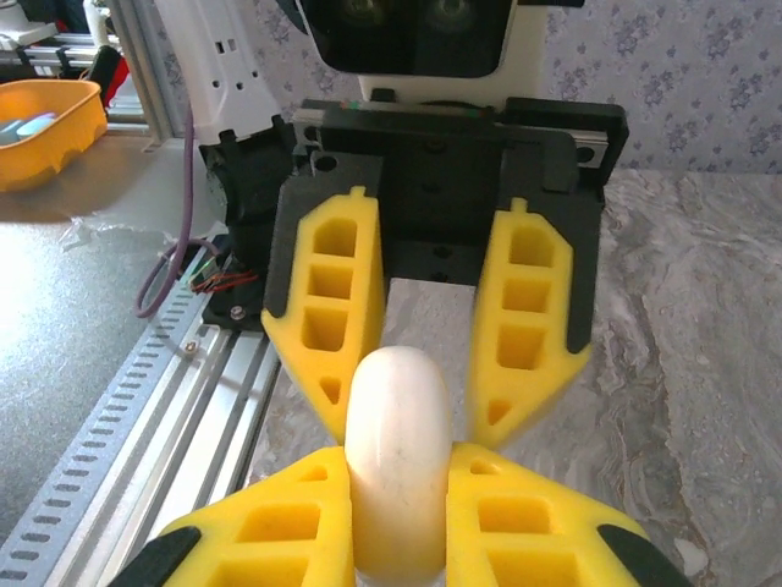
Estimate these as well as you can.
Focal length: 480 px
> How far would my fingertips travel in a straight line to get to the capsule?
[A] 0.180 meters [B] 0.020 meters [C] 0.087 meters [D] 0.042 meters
[B]
